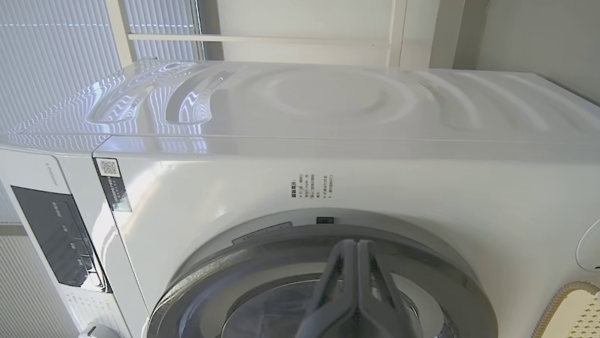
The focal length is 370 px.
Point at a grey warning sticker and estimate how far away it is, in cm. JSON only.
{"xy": [106, 164], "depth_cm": 36.9}
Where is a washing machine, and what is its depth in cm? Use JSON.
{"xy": [193, 179], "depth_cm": 37.8}
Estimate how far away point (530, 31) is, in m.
0.742
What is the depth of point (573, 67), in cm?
62.1
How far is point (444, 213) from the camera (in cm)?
41.0
